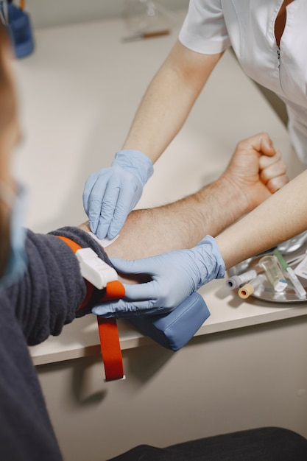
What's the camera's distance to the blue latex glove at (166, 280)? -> Approximately 1.032 m.
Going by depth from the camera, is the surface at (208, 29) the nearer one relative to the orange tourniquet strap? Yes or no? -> No.
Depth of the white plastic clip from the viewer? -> Approximately 0.966 m.
